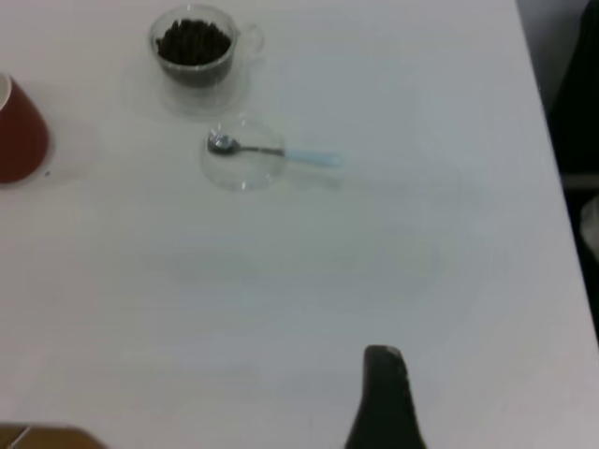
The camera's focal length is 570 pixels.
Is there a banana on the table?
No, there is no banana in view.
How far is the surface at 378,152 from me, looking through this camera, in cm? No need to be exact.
58 cm
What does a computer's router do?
A router directs data between devices on a network and the internet.
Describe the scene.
A mostly empty pale tabletop is seen from above. Near the top are a clear cup filled with dark material and a spoon resting on a small clear dish, with a reddish-brown object at the left edge. A dark gripper part reaches in from the bottom.
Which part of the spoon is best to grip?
Handle
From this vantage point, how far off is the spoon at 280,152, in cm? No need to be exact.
58 cm
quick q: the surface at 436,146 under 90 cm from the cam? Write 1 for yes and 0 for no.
1
